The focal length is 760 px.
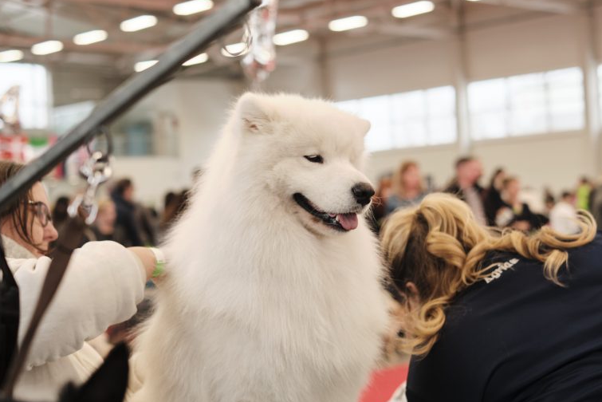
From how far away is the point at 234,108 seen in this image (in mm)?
2333

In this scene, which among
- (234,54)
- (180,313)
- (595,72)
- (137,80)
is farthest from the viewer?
(595,72)

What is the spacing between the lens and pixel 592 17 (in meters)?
19.9

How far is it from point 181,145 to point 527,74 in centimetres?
1136

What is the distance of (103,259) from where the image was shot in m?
1.70

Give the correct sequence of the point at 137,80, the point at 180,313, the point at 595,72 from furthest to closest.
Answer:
1. the point at 595,72
2. the point at 180,313
3. the point at 137,80

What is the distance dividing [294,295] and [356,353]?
24cm

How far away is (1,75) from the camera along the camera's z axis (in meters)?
21.1

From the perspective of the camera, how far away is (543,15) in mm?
20838

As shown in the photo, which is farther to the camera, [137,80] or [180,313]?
[180,313]

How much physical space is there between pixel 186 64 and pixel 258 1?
16 centimetres

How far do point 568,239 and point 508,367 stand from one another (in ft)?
1.64

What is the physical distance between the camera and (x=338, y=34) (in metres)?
25.3

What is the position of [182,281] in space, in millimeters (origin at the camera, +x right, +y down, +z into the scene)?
(-319, 219, 2074)

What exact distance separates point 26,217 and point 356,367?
998 mm

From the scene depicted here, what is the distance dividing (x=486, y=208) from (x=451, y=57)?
574 inches

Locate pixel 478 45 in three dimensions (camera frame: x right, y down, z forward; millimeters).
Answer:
(5212, -4569, 22088)

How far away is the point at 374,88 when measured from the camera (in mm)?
24422

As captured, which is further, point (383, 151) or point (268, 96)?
point (383, 151)

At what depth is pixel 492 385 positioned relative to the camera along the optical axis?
2.26 meters

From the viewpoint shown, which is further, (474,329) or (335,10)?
(335,10)

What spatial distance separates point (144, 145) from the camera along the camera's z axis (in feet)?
81.5

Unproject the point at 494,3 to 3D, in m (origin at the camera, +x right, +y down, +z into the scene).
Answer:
(5.30, -5.40, 20.60)
